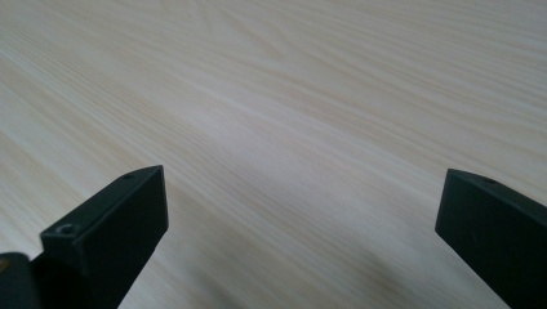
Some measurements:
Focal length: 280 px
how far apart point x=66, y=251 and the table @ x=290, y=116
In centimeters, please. I get 11.6 cm.
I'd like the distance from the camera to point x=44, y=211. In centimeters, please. Point x=44, y=211 sits about 11.8 cm away.
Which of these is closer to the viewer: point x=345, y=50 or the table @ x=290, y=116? I'd say the table @ x=290, y=116.
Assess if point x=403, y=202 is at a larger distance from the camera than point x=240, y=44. No
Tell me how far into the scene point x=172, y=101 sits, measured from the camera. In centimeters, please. 15.4 cm from the camera.
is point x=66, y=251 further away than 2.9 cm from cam Yes
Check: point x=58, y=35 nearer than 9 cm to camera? No
